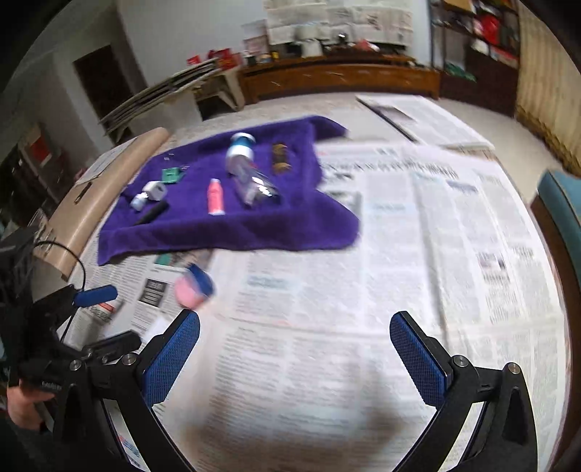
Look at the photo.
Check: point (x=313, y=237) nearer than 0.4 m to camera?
Yes.
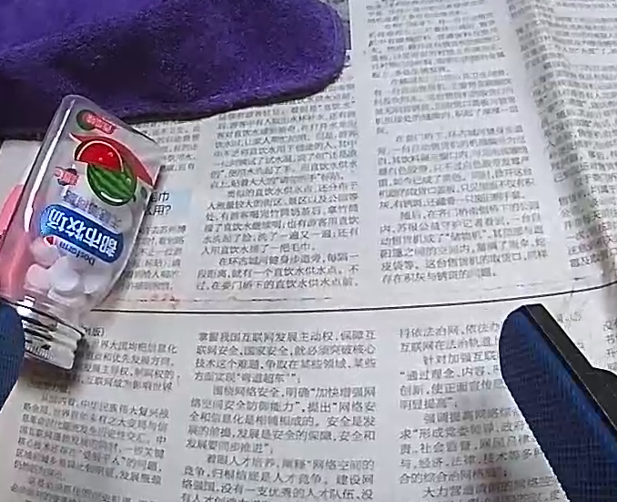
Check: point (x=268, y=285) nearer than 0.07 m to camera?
No.
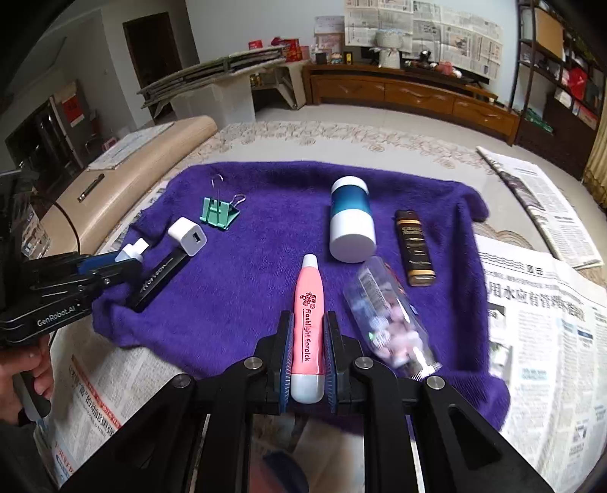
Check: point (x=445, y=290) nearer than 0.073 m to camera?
No.
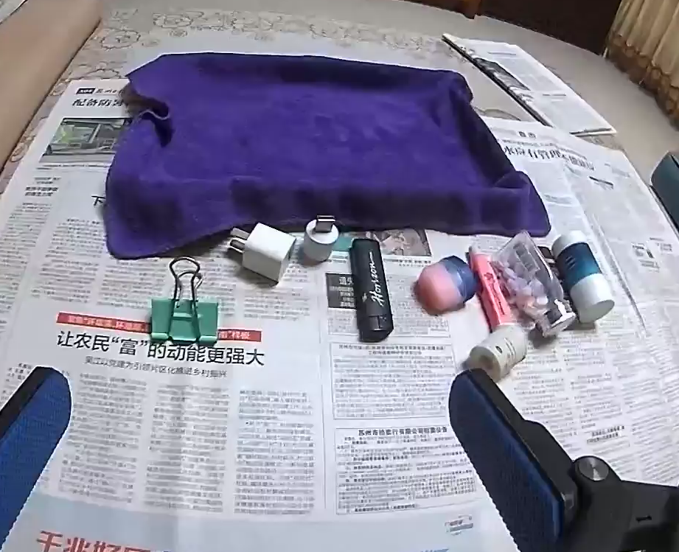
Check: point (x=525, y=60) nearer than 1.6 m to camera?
Yes.
